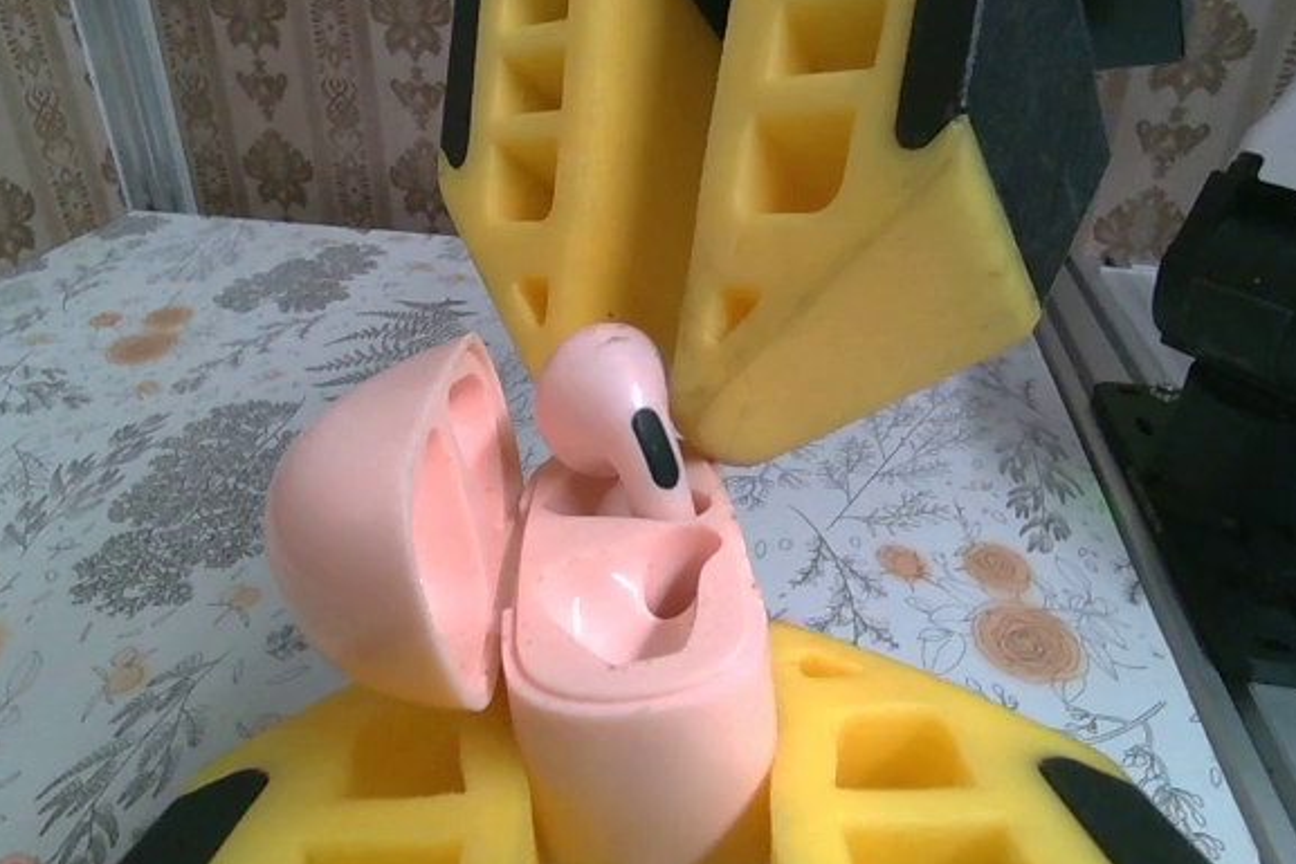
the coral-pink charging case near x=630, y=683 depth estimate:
5.9 centimetres
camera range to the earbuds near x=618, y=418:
8.2 centimetres
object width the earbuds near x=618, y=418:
1.3 centimetres
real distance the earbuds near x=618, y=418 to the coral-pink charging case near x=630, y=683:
2.8 centimetres
